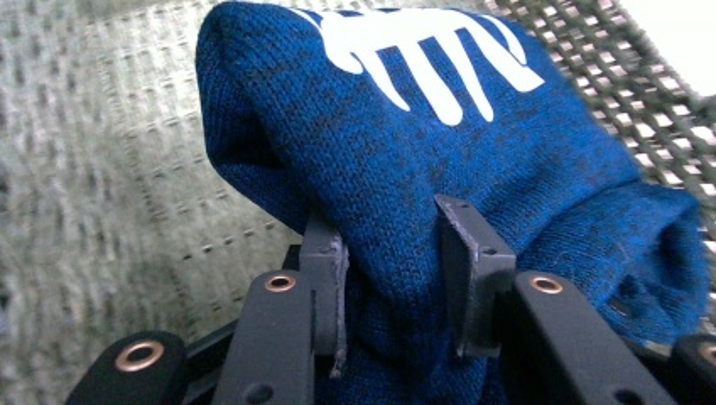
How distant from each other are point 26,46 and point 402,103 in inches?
5.18

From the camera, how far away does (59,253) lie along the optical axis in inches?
3.75

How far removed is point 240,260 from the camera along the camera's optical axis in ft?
0.601

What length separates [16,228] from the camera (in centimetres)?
8.3

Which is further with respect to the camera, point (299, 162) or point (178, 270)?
point (178, 270)

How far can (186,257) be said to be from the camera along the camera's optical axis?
0.180 m

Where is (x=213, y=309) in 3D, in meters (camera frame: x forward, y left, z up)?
(0.173, 0.069, -0.051)

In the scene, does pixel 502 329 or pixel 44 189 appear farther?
pixel 44 189

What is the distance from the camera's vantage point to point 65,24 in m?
0.178

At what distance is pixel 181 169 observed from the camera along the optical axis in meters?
0.195

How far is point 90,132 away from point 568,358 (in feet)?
0.588

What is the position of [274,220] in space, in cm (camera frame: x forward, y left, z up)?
(19.3, 4.4, -0.9)

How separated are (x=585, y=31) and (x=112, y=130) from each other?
262 millimetres

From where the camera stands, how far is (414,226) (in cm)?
8.7

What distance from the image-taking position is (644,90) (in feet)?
0.621

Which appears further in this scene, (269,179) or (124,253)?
(124,253)

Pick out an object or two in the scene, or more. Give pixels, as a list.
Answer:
- sweater (423, 152)

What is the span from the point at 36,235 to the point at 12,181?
14mm
